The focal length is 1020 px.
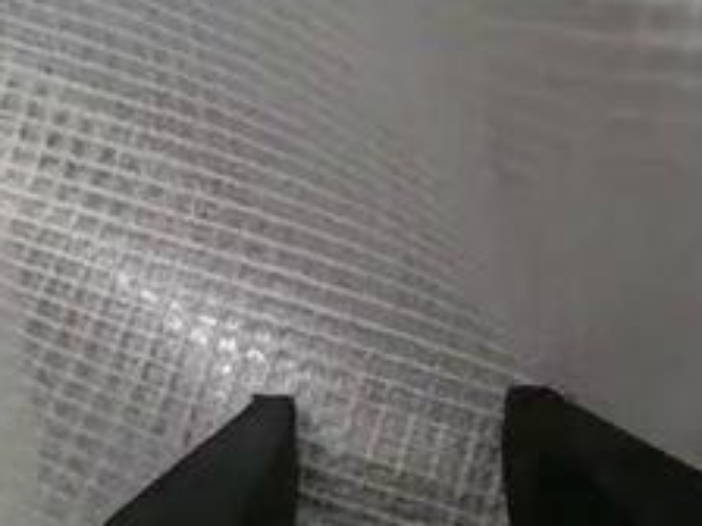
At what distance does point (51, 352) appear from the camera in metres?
0.122

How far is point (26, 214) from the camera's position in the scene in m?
0.127

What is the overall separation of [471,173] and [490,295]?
0.015m

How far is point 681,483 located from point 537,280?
0.044 meters

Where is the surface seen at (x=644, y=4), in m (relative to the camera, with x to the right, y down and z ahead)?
(0.033, -0.029, 0.117)

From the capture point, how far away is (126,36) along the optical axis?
13.1cm

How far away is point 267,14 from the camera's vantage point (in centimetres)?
12.7

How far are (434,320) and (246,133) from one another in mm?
33

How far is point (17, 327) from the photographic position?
123 mm

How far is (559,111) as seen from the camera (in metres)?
0.122

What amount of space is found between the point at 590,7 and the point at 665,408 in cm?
4.7

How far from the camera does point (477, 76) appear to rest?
123 millimetres

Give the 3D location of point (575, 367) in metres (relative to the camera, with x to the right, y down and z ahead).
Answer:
(0.026, 0.012, 0.120)

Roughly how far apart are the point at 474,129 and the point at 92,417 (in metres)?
0.057

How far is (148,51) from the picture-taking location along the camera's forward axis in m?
0.130

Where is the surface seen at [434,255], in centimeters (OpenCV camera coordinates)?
(1.0, -0.1, 12.4)

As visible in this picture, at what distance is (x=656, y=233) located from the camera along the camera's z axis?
0.397ft
